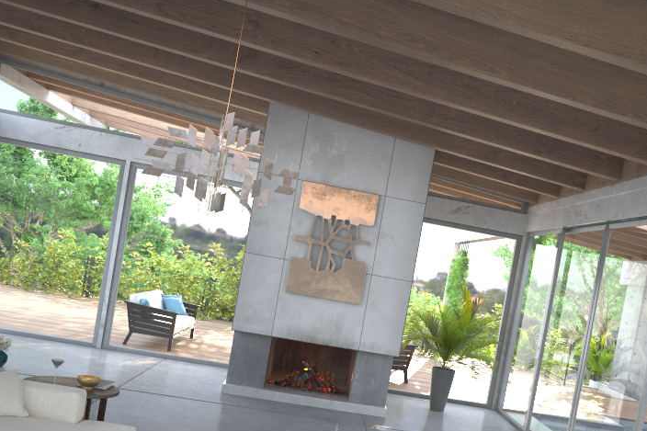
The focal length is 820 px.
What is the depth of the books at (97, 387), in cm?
672.2
